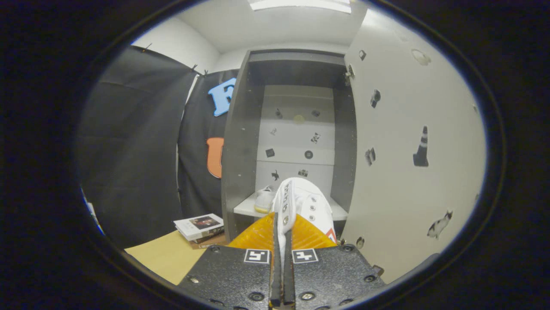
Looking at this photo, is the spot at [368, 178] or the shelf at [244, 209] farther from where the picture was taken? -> The shelf at [244, 209].
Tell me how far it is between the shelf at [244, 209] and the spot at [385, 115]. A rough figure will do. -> Approximately 44 cm.
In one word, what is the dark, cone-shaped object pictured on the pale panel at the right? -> Cone
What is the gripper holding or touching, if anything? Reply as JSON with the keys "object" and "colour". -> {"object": "shoe", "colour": "white"}
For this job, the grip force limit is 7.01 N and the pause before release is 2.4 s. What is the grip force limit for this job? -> The grip force limit is 7.01 N.
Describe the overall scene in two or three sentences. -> A gripper with orange parts reaches toward an open grey cabinet holding white shoes. The cabinet's back and the pale panel to the right are dotted with small dark pictures. To the left, black curtains carry large colourful letters above a tan surface.
